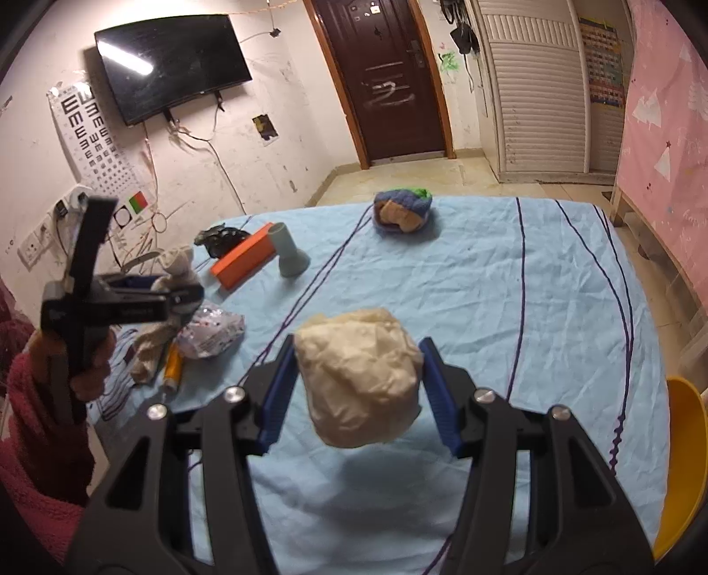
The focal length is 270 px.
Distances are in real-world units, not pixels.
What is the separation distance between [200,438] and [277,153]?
6.460 ft

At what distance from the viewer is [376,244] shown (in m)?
0.25

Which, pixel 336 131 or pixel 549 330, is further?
pixel 336 131

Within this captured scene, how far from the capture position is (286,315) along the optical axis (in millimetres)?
218

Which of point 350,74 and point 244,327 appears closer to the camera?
point 244,327

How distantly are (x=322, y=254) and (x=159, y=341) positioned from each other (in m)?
0.19

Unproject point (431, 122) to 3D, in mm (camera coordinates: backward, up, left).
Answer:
(-2077, 1396, -653)

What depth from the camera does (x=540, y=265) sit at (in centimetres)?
17.5

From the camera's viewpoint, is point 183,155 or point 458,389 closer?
point 458,389

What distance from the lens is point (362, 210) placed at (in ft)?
1.01

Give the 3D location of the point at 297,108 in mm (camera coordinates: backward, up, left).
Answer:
(-1937, 1445, 517)

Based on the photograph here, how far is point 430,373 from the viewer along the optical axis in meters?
0.10

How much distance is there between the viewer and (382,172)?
2319mm

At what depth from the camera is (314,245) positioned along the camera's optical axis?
282 millimetres

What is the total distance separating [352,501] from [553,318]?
0.16 m

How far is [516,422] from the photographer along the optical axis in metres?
0.06

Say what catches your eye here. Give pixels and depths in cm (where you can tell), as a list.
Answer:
- yellow seat (682, 442)
- knit cloth (176, 265): 19.0 cm
- red sleeve (40, 419)
- crumpled cream paper ball (358, 376): 8.9 cm

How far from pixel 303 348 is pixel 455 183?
2.03 meters
